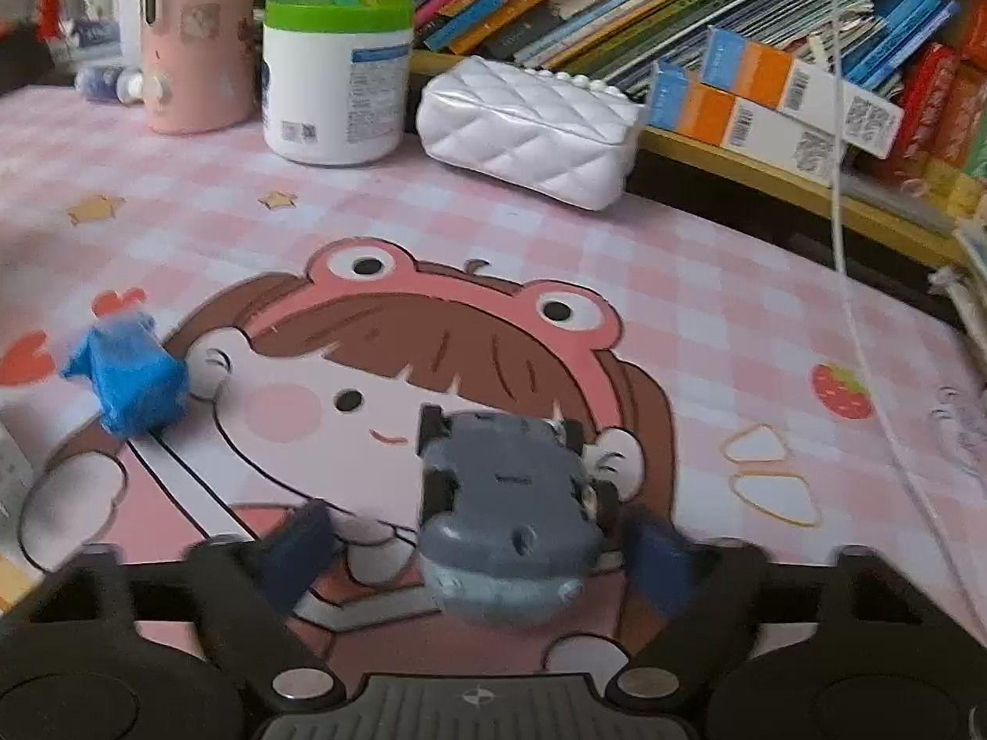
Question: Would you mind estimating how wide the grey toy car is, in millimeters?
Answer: 35 millimeters

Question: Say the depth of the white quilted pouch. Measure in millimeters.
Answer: 292 millimeters

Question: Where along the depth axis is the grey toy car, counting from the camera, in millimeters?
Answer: 104 millimeters

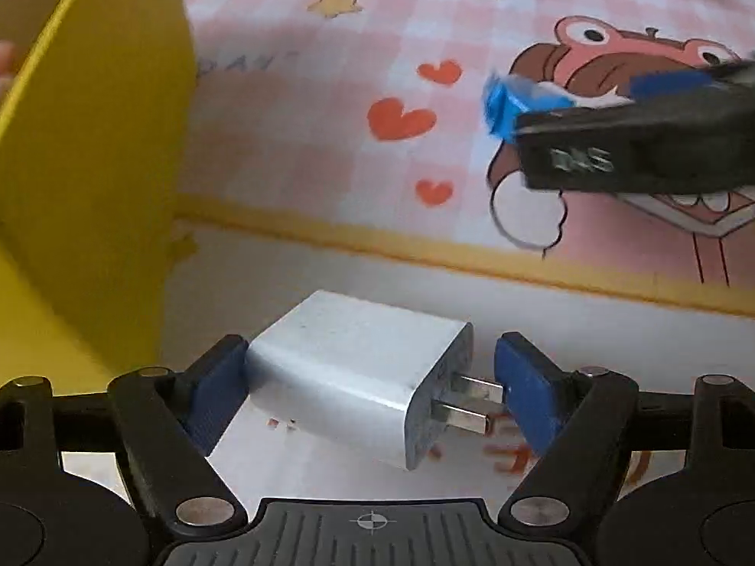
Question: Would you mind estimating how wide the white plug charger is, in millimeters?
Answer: 53 millimeters

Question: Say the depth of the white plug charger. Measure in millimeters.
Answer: 126 millimeters

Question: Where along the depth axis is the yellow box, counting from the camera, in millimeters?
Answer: 116 millimeters

